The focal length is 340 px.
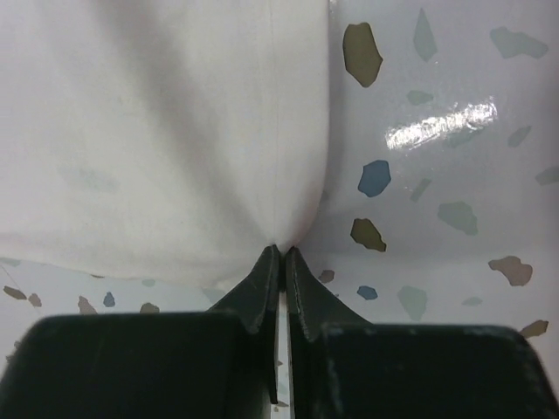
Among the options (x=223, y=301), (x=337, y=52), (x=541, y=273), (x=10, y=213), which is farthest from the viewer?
(x=10, y=213)

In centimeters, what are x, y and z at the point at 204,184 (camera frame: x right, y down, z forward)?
(-3.4, -1.3, 14.4)

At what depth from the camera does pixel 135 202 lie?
15.4cm

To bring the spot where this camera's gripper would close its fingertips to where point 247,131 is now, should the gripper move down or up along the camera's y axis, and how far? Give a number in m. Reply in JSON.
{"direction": "up", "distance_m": 0.050}

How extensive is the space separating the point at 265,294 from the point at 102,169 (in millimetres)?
103

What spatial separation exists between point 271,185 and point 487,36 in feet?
0.293

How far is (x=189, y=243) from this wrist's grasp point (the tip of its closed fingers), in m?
0.044

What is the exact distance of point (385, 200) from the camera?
5.44 inches

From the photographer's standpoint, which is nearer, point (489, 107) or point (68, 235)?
point (489, 107)

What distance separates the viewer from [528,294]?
14.7 cm

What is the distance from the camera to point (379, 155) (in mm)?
131

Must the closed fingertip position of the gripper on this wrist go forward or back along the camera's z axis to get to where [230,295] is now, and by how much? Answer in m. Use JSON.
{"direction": "back", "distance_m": 0.057}

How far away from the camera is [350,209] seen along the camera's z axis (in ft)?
0.467

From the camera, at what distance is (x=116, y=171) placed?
5.87 inches

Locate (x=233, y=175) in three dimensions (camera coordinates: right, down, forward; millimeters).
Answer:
(-22, -16, 141)

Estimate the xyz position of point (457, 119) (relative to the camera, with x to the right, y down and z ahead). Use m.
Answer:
(0.060, -0.034, 0.121)

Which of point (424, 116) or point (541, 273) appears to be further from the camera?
point (541, 273)

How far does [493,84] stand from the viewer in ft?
0.374

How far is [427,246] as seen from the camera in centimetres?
14.4

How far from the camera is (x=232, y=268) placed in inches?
6.31

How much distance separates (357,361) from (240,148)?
115 millimetres

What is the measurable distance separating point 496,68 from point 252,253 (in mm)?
115

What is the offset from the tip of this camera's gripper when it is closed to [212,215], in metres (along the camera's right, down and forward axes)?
(-0.031, -0.018, 0.000)

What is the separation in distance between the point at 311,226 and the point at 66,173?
0.369 ft

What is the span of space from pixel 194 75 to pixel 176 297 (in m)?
0.111

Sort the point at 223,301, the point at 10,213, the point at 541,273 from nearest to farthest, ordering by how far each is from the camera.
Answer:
the point at 223,301 → the point at 541,273 → the point at 10,213
